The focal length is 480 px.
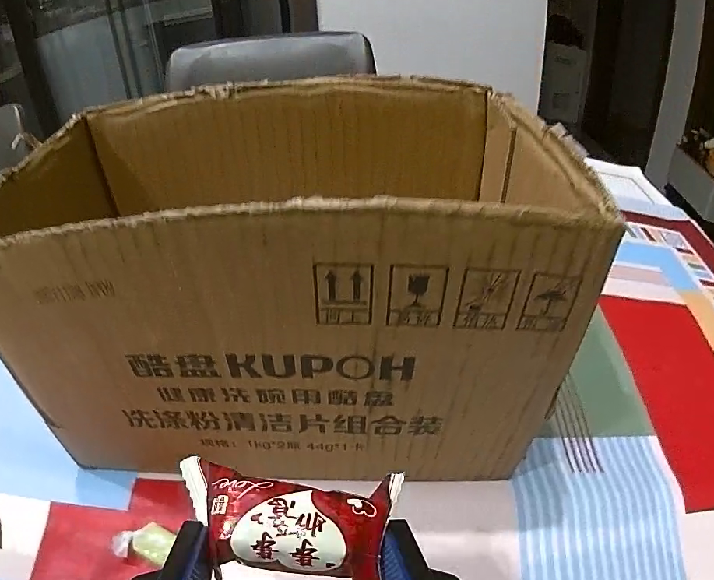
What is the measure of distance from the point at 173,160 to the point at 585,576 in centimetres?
30.7

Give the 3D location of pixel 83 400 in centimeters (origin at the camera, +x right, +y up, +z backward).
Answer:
(-11.4, -4.2, -17.3)

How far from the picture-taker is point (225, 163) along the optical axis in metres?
0.26

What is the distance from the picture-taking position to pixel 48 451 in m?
0.22

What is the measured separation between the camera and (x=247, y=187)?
0.891 ft

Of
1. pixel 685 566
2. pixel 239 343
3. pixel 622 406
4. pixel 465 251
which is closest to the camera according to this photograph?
pixel 465 251

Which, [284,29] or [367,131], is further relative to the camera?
[284,29]

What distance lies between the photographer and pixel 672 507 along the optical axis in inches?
7.98

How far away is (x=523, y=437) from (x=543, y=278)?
8.7cm

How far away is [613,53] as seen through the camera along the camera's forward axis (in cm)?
255.9

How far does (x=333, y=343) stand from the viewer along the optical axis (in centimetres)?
15.3

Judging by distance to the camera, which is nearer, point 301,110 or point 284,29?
point 301,110

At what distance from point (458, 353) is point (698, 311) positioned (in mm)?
323

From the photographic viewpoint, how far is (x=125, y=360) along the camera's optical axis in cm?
15.8

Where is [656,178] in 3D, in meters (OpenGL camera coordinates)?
(1.636, 0.702, -2.226)

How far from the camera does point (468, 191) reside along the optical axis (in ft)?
0.90

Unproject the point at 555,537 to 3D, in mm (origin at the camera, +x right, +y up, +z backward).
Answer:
(100, -111, -194)

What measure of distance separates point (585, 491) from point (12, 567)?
302 millimetres

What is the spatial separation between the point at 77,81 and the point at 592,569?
168.6 cm

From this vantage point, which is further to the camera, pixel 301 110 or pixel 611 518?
pixel 301 110

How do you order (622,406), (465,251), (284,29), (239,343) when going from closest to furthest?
(465,251) < (239,343) < (622,406) < (284,29)

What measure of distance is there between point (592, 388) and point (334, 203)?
0.23m

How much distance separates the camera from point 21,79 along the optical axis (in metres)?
1.25
